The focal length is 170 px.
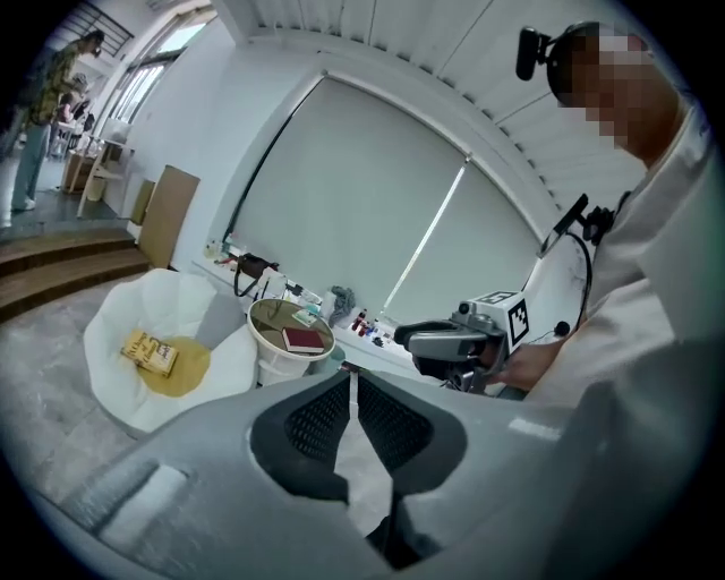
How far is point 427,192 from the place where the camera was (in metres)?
1.444

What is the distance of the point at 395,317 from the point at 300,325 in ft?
3.266

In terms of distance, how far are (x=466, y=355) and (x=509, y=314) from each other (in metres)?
0.087

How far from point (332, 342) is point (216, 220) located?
144.7 centimetres

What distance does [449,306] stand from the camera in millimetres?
1764

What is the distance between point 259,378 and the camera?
3.003ft

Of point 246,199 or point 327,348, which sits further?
point 246,199

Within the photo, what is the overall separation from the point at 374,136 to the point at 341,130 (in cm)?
31.0

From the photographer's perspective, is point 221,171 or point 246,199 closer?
point 221,171

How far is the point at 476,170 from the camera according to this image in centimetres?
140.5

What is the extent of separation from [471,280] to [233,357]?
7.156 ft

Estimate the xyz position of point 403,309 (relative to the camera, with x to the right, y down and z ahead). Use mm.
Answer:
(439, 226, 1724)

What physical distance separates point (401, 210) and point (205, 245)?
5.946 ft

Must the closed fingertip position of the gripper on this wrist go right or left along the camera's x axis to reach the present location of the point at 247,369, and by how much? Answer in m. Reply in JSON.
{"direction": "left", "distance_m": 0.598}

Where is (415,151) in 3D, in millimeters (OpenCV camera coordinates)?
(513, -1305, 1332)

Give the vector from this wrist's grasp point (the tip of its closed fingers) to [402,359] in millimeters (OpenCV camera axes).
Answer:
(416, 683, 1540)

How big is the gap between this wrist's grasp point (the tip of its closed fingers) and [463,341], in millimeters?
132

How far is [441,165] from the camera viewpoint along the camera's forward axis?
1.380 meters

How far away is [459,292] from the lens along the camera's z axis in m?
1.734

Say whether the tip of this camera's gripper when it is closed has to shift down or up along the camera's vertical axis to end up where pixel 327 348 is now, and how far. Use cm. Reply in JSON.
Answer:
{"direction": "down", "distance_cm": 33.0}

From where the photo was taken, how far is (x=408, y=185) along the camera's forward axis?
1.420 meters

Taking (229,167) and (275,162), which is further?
(275,162)

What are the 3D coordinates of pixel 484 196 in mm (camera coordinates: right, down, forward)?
(1327, -990, 1482)

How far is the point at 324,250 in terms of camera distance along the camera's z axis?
153.0 centimetres

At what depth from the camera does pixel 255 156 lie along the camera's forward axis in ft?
3.814
